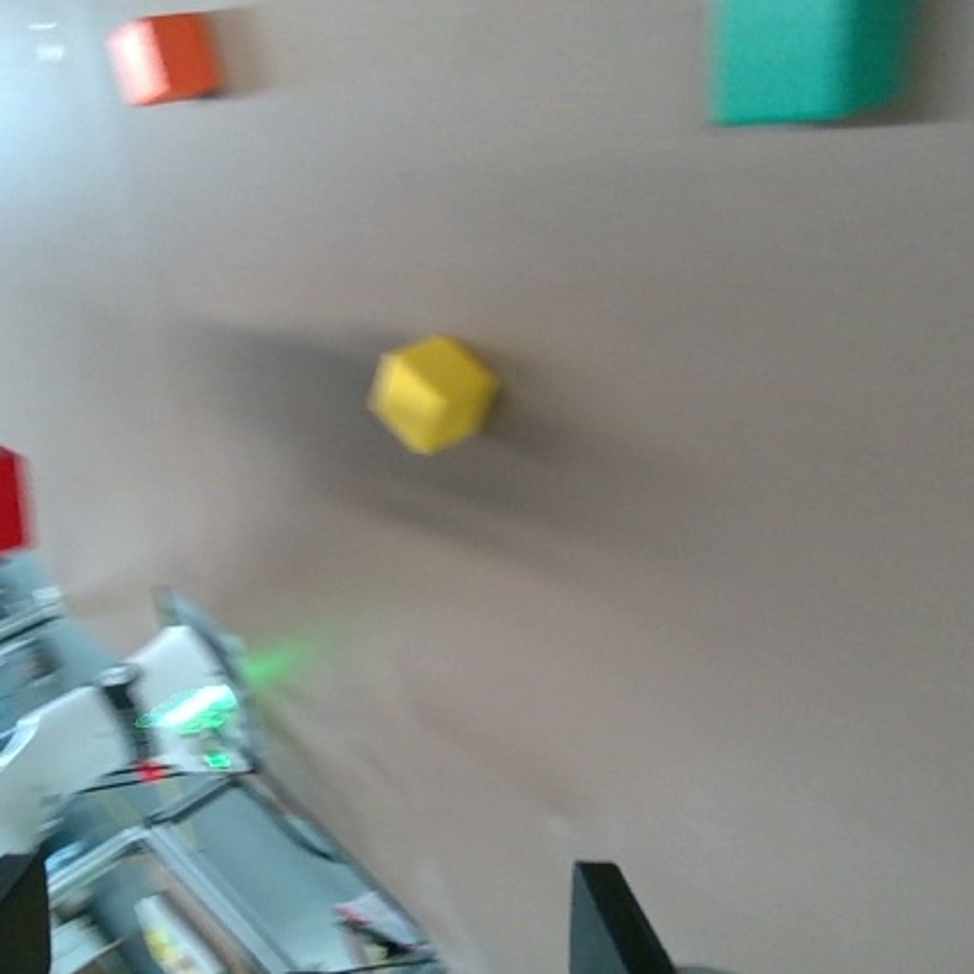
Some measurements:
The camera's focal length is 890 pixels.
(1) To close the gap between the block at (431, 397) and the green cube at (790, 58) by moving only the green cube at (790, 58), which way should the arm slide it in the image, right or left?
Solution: Left.
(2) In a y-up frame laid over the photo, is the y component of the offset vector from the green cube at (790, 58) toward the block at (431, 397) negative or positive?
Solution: Negative.
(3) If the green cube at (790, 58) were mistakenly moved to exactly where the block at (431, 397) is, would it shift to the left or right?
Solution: Left.
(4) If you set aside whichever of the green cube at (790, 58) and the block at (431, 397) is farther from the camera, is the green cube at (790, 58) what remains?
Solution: Yes.
